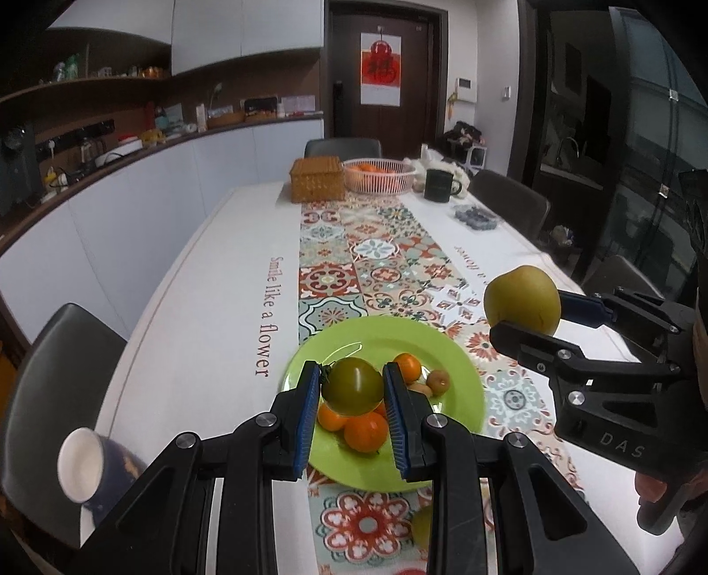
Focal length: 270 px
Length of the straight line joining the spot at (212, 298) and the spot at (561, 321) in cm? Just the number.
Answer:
60.7
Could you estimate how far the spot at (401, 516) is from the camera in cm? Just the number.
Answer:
18.4
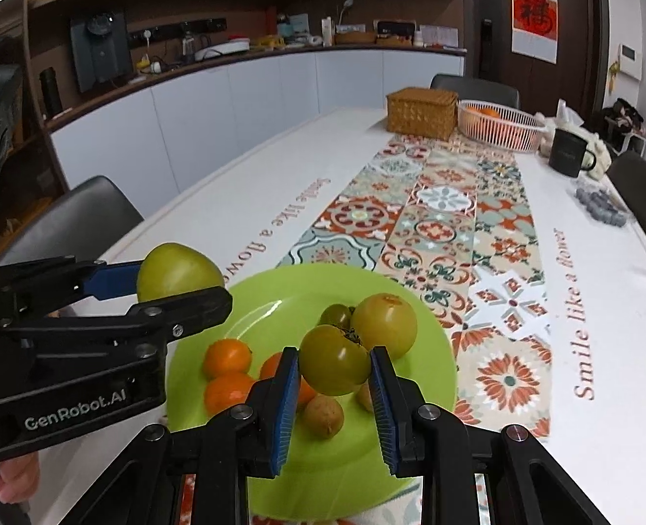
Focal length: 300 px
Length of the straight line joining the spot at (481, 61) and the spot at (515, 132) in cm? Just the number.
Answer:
152.9
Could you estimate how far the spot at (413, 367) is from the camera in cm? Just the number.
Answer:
20.2
